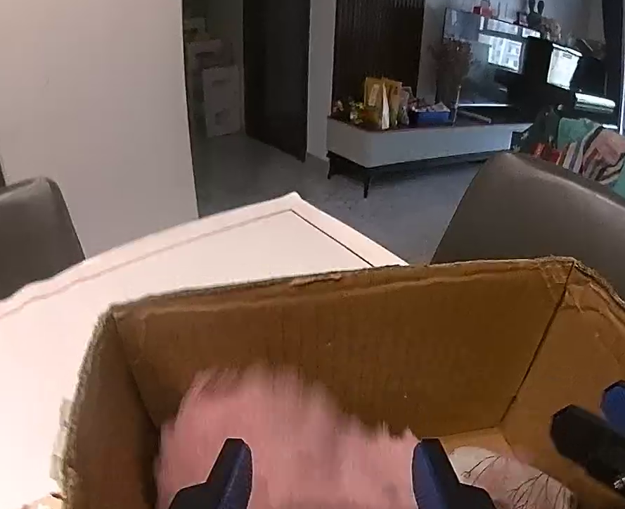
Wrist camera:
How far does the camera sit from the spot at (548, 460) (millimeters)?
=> Approximately 214mm.
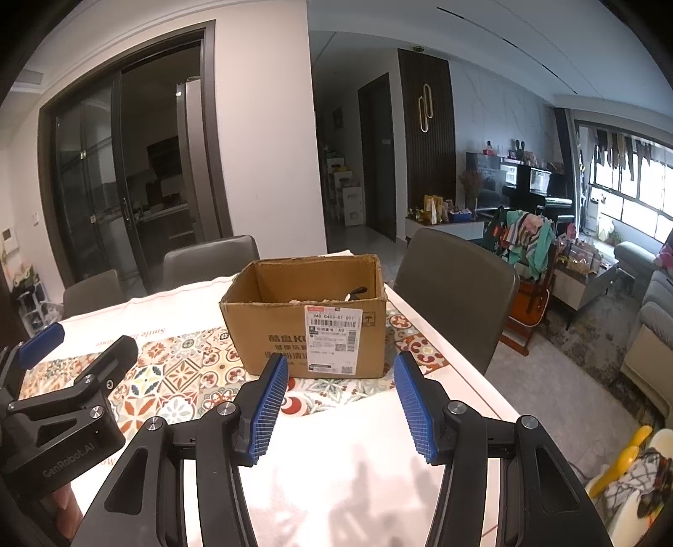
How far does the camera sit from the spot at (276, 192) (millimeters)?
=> Approximately 1464mm.
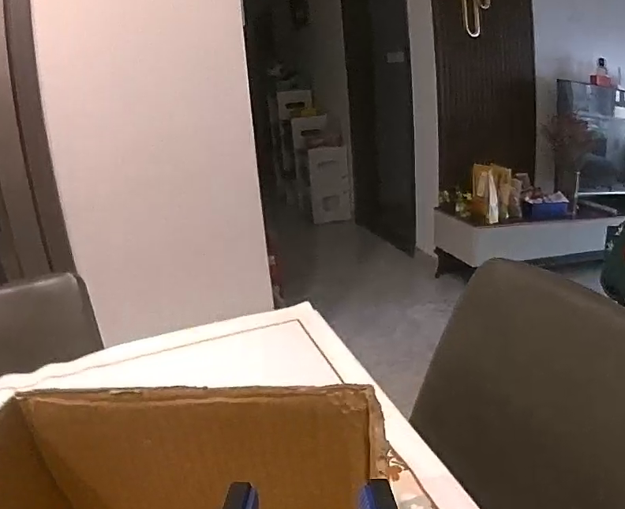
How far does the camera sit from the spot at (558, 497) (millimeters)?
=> Approximately 330mm.
